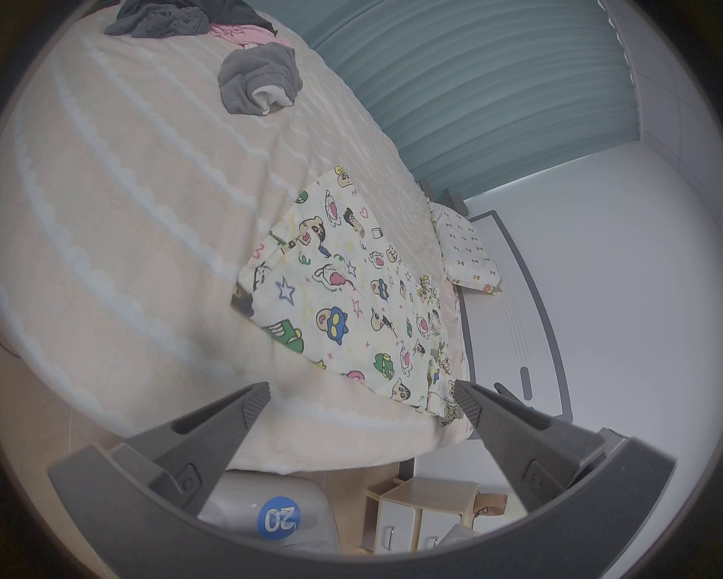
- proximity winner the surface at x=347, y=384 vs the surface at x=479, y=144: the surface at x=347, y=384
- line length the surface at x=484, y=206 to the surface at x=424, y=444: 172.1 centimeters
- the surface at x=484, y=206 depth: 139.5 centimeters
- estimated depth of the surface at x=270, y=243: 20.1 centimeters
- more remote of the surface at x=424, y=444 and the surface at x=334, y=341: the surface at x=424, y=444
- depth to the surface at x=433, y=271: 74.4 centimeters
